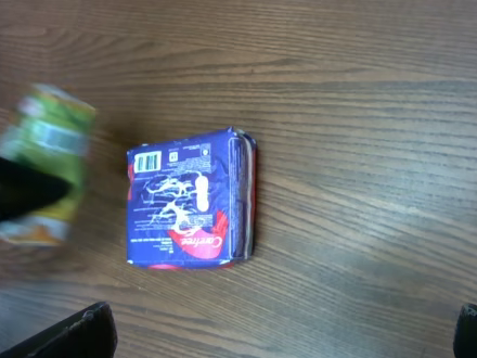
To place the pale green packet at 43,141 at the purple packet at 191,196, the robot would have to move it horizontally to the right in the image.
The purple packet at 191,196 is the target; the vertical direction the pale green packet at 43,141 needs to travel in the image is down.
